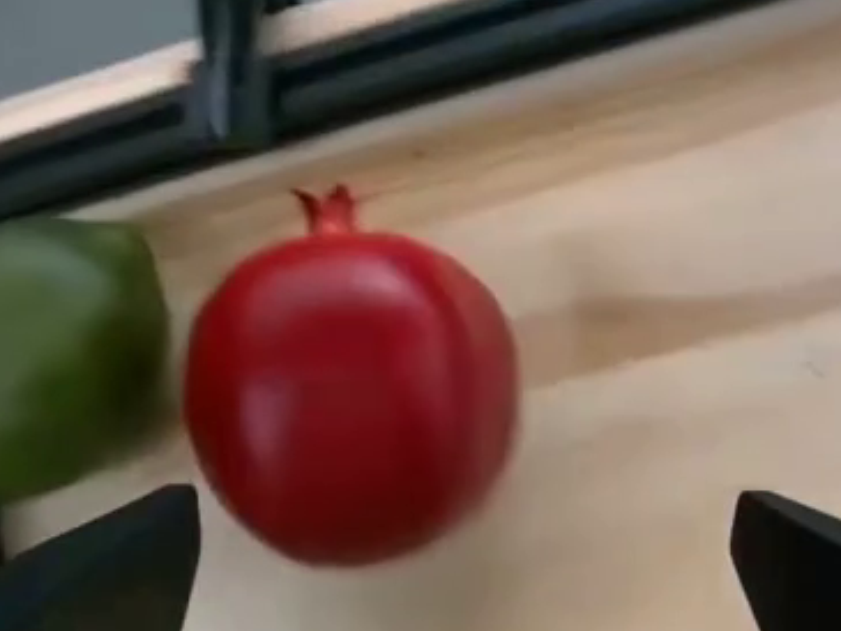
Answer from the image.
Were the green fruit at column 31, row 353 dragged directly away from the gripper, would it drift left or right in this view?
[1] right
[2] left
[2]
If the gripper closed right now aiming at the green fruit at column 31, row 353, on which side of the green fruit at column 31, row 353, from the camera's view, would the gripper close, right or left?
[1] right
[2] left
[1]
